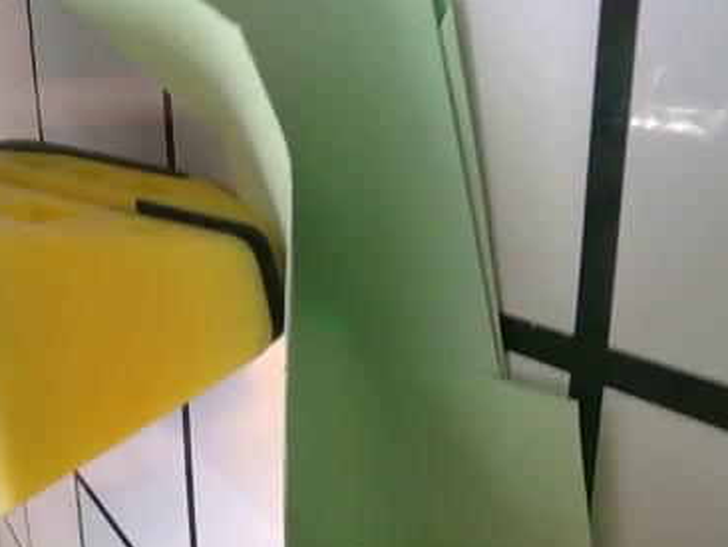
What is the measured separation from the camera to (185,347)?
0.302ft

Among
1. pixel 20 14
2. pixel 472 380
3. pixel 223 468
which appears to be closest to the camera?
pixel 472 380

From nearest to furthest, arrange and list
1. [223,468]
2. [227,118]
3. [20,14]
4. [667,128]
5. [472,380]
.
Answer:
[667,128]
[472,380]
[227,118]
[223,468]
[20,14]

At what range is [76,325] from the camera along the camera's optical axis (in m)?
0.086

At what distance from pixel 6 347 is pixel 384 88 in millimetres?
51

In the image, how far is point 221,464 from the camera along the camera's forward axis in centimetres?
15.2

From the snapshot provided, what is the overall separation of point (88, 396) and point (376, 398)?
0.109 feet

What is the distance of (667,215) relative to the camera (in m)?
0.068

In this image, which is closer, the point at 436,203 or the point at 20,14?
the point at 436,203

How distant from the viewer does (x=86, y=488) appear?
246 millimetres

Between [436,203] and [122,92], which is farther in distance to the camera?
[122,92]

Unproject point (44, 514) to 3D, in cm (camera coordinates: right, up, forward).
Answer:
(-13.4, -10.1, 31.5)

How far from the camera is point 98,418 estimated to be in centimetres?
8.8

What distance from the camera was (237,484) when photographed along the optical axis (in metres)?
0.147

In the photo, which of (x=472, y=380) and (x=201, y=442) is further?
(x=201, y=442)

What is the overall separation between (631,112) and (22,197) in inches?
2.88

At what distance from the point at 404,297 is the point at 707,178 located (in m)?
0.036

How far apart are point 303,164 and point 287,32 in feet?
0.053

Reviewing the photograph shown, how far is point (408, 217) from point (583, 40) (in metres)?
0.027

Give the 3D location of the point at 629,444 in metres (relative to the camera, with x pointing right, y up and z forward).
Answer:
(0.024, -0.016, 0.074)

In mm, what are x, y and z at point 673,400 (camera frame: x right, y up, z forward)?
(27, -11, 70)

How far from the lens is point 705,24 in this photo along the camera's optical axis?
64 millimetres

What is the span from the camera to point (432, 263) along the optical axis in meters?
0.089
